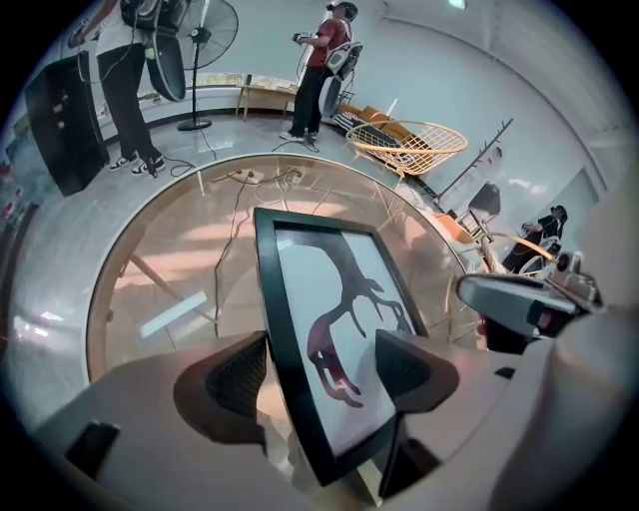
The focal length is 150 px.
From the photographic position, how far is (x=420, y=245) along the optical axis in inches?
13.52

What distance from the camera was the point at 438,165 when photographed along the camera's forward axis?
1.93m

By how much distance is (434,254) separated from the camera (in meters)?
0.33

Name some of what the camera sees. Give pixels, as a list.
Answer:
- round glass table [179,270]

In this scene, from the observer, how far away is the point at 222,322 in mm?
304

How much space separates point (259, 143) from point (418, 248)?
1.59 m

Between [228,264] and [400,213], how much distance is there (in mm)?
632

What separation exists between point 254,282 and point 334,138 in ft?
8.29

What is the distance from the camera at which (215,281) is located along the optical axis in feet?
1.66

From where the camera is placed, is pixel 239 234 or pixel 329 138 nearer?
pixel 239 234

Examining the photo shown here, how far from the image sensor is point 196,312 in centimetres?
43.0

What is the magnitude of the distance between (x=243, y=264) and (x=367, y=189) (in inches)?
21.24

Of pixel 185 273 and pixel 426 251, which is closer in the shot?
pixel 426 251

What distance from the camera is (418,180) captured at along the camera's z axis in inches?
89.79

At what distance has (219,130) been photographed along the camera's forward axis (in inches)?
45.60

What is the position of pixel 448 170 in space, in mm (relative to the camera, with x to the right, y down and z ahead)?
(2089, -1418, 1852)

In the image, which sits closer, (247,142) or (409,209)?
(409,209)

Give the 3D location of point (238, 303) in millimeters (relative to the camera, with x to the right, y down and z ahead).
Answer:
(-204, 117, 335)
